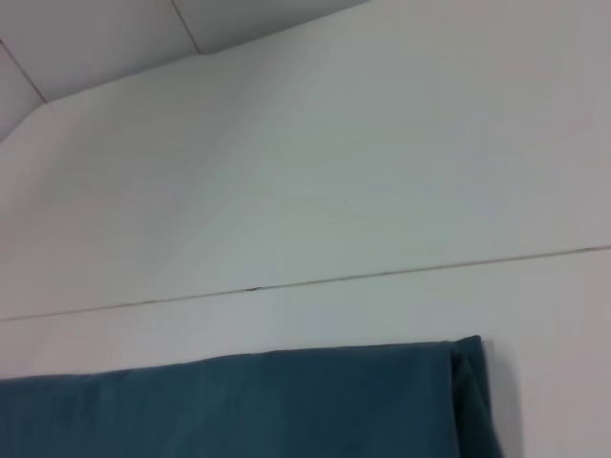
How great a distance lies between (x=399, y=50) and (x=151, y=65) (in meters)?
0.540

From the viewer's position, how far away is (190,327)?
0.479m

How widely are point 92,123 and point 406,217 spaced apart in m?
0.688

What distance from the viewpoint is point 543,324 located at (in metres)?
0.350

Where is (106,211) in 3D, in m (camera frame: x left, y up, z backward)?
(0.247, 0.024, -0.703)

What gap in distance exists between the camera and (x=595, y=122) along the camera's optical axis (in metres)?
0.471

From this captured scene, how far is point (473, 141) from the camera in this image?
516 mm

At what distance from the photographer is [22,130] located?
3.642ft

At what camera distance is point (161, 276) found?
0.551 meters

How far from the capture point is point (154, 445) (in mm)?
382

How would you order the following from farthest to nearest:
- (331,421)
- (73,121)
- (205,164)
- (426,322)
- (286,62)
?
(73,121)
(286,62)
(205,164)
(426,322)
(331,421)

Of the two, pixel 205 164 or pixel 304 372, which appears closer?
pixel 304 372

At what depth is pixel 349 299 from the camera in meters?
0.429

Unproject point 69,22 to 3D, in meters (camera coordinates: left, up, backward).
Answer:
(0.435, 0.375, -1.050)

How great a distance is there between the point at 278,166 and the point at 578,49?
316mm

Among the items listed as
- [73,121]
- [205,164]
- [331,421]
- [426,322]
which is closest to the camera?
[331,421]

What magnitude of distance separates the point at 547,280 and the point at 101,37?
94.6 centimetres

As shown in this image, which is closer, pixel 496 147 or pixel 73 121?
pixel 496 147

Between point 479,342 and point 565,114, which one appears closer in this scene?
point 479,342

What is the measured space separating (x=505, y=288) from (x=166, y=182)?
17.61 inches

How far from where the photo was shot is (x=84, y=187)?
2.576 ft

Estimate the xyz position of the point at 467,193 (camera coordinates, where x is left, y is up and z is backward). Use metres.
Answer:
(-0.126, 0.030, -0.468)

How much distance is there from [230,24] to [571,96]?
633 millimetres
